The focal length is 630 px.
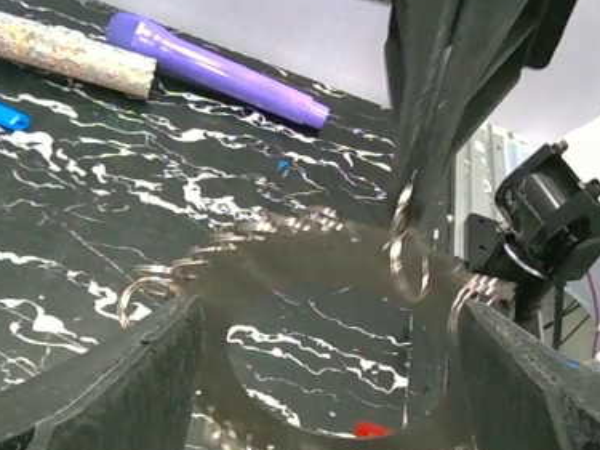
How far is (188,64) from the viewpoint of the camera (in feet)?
2.09

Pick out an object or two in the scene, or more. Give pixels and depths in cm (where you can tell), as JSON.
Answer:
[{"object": "keyring", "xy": [301, 266]}, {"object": "glitter stick", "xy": [13, 26], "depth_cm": 58.3}, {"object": "purple pen", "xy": [213, 63], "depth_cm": 64.4}]

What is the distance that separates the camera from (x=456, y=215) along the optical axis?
25.08 inches

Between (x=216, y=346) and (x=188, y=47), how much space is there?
529mm

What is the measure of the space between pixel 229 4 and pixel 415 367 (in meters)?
0.47

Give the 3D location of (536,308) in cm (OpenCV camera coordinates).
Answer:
(21.1, 7.4, 54.5)

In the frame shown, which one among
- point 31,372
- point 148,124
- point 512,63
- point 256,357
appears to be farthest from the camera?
point 148,124

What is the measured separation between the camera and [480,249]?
0.60m

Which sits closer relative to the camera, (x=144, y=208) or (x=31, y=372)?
(x=31, y=372)

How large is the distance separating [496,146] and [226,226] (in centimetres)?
39.2

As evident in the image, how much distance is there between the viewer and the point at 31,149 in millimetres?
531

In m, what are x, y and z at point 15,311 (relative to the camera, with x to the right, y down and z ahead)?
(-0.187, 0.057, 0.422)

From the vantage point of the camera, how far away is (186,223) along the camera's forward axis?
52.2 centimetres

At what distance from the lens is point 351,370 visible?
0.46 meters

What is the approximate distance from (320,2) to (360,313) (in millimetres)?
374

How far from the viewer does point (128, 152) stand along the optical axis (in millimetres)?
561

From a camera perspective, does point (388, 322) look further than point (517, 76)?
Yes

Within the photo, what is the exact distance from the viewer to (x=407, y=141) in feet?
0.62
